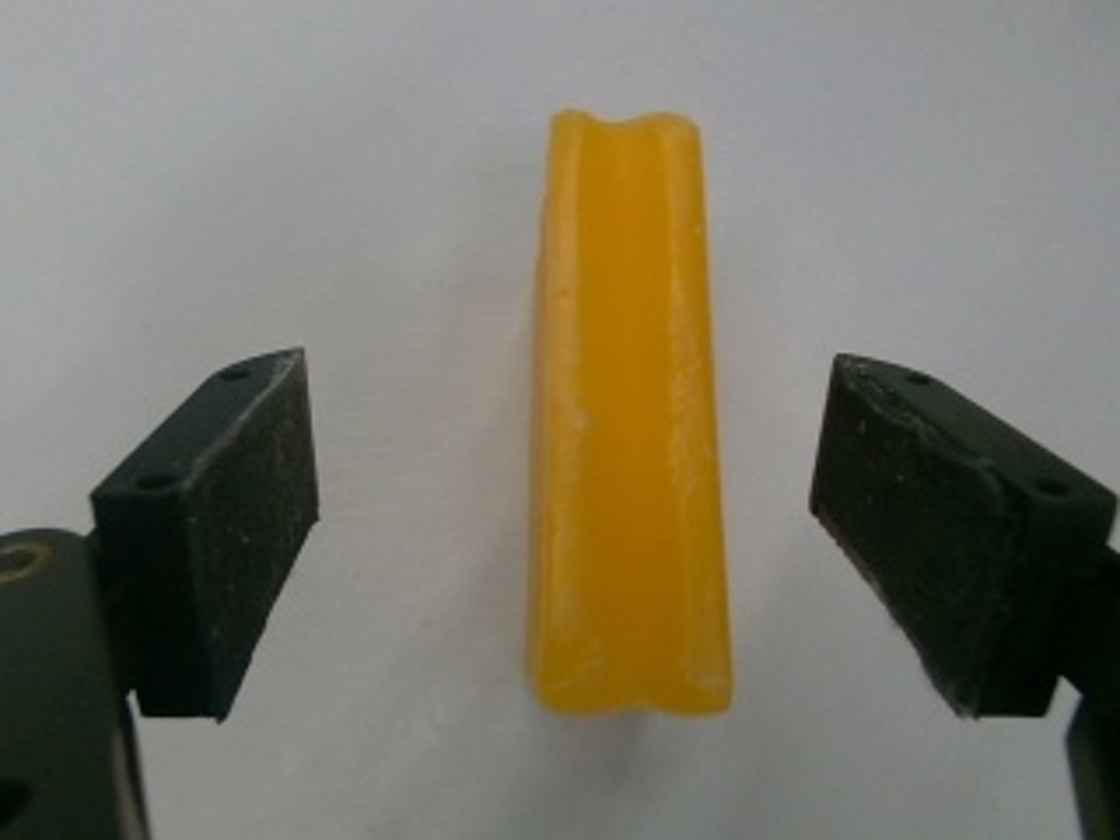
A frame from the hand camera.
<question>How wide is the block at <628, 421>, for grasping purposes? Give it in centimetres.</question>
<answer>Approx. 3.1 centimetres</answer>
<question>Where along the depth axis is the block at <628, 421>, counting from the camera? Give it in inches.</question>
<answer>Approx. 4.9 inches</answer>
